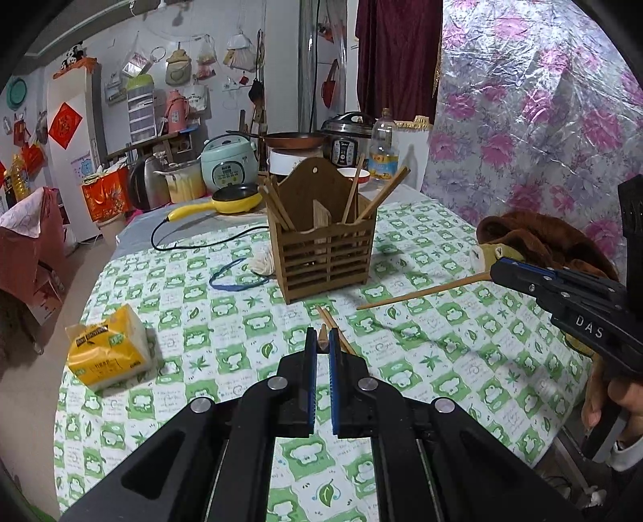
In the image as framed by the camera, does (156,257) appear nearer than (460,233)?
Yes

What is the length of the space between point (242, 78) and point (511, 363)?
2.600 meters

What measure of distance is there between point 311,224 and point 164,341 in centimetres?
28.8

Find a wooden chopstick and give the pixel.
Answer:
(323, 335)

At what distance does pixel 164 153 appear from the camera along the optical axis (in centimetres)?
146.4

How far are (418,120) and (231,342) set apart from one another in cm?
85.7

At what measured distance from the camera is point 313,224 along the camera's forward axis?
364 millimetres

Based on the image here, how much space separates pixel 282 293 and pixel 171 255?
0.291m

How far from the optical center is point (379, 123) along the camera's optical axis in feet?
2.469

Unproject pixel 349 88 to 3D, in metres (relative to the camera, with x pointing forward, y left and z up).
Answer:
(1.110, -0.151, 1.048)

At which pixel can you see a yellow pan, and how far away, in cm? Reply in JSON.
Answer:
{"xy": [232, 201], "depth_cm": 61.5}

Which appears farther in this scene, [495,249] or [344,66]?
[344,66]

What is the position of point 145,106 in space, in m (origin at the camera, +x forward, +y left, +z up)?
(1.219, 1.394, 1.317)

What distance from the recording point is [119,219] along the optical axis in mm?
1327

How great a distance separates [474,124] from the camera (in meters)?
0.543

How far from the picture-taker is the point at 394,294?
1.268 feet

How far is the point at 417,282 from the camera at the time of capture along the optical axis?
0.412m

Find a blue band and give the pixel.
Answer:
(235,279)

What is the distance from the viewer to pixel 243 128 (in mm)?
1984

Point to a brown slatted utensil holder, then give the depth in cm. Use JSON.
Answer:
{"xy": [324, 245], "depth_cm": 33.9}

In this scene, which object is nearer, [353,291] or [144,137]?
[353,291]

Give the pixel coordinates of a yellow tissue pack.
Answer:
(109, 346)
